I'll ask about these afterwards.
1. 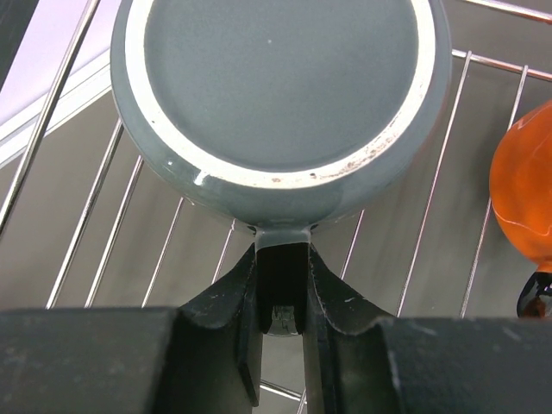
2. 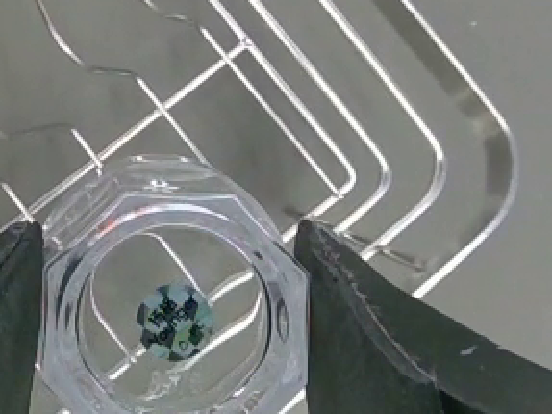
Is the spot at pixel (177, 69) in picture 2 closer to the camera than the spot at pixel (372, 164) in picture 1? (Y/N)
N

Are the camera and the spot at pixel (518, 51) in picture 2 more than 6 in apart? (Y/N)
Y

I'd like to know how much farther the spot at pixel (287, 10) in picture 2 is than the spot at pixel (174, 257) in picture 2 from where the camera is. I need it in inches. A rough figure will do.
2 in

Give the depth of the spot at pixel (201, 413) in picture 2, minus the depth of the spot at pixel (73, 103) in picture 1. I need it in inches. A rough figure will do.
-3 in

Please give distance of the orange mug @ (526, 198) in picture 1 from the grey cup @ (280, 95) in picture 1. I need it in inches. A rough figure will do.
5 in

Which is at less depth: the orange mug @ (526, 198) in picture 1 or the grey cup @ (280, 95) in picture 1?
the grey cup

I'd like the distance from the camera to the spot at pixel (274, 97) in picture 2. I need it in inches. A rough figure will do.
11 in

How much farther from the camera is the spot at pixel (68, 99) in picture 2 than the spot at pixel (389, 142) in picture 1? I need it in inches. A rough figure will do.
8 in

